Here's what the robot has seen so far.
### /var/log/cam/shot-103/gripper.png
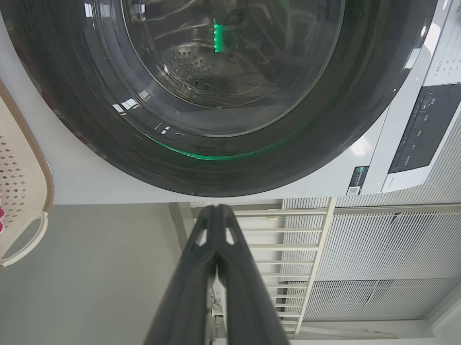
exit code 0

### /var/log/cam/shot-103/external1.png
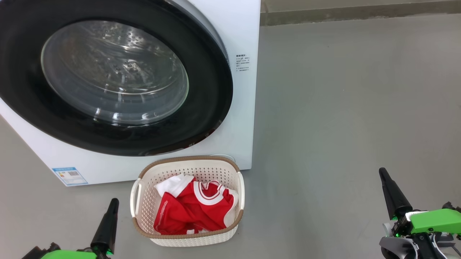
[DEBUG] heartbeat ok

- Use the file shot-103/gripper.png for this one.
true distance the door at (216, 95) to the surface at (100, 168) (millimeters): 245
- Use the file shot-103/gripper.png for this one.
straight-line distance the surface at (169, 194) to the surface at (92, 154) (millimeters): 153
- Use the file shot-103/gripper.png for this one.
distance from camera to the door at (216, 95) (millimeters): 431
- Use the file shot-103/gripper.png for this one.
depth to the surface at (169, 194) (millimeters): 463
